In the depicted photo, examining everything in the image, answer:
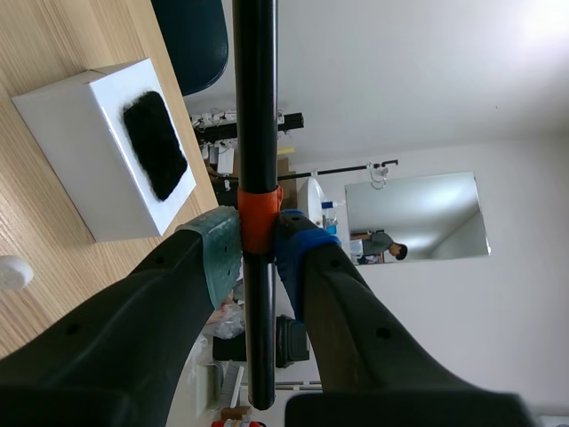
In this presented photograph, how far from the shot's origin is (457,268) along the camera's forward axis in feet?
7.60

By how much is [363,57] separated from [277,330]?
1.65 m

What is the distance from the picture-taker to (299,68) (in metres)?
1.69

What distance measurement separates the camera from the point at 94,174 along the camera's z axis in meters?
0.32

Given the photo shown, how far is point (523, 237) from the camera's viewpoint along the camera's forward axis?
7.431 feet

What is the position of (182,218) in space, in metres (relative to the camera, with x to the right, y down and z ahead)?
(-0.175, 0.011, 0.567)

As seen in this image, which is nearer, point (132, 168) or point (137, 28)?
point (132, 168)

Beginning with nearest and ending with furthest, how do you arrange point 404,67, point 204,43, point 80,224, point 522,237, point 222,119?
point 80,224, point 204,43, point 404,67, point 222,119, point 522,237

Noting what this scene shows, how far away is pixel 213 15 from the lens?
0.60m

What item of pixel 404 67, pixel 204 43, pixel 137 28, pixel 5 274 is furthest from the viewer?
pixel 404 67

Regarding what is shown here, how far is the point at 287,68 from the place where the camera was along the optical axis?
1.69m

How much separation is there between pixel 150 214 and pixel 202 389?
209.8 centimetres

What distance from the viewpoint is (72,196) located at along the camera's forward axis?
338 millimetres

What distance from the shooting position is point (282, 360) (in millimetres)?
2164

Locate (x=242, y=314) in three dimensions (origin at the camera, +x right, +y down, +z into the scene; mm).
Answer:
(-294, 635, 2146)

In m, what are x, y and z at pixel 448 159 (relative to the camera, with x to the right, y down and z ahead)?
(1.150, -0.376, 2.513)

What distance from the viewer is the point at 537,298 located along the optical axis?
7.068 feet

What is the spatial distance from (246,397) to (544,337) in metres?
1.94

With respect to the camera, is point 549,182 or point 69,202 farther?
point 549,182

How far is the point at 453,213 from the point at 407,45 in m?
1.31

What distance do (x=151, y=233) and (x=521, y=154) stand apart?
2735mm

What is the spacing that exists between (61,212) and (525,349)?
101.22 inches

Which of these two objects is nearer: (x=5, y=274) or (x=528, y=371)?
(x=5, y=274)
